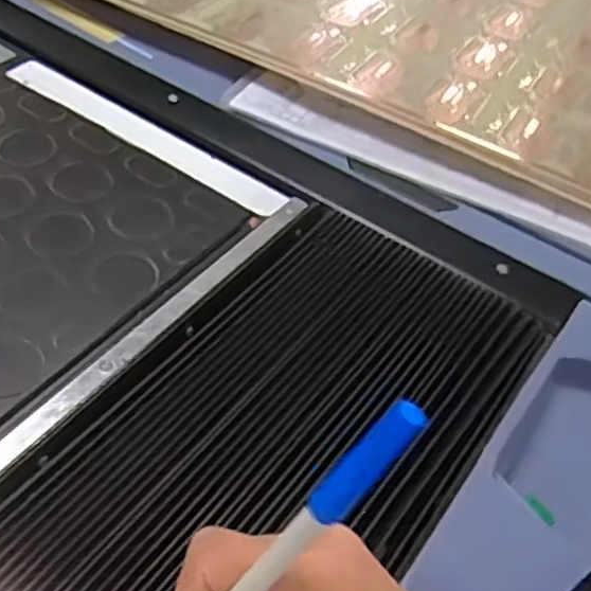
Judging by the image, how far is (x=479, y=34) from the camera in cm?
64.8

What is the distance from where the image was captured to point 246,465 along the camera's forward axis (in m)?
0.374

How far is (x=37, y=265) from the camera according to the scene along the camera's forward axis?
44.2cm

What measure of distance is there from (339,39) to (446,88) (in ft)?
0.314

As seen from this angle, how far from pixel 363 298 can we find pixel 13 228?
223mm

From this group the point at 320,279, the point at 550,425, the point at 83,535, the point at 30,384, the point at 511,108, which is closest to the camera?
the point at 83,535

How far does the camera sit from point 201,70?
59.3 centimetres

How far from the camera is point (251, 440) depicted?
1.271 feet

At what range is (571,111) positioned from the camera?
1.899 feet

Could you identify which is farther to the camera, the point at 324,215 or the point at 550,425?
the point at 324,215

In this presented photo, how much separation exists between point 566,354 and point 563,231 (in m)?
0.102

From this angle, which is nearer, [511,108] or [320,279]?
[320,279]

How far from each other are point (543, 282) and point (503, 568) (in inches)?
7.62

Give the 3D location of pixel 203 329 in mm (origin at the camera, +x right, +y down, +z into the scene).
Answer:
(-53, 20, 430)

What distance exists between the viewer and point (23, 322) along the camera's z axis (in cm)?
41.3

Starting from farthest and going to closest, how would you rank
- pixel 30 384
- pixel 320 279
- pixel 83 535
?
pixel 320 279 > pixel 30 384 > pixel 83 535

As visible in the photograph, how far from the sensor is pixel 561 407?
17.13 inches

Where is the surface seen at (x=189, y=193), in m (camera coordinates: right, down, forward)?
(-0.072, -0.069, 0.503)

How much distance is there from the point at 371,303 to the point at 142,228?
6.03 inches

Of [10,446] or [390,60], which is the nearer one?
[10,446]

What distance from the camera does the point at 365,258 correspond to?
1.581ft

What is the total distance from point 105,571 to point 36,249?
0.207 metres

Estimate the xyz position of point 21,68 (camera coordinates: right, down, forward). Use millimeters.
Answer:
(-214, -178, 577)
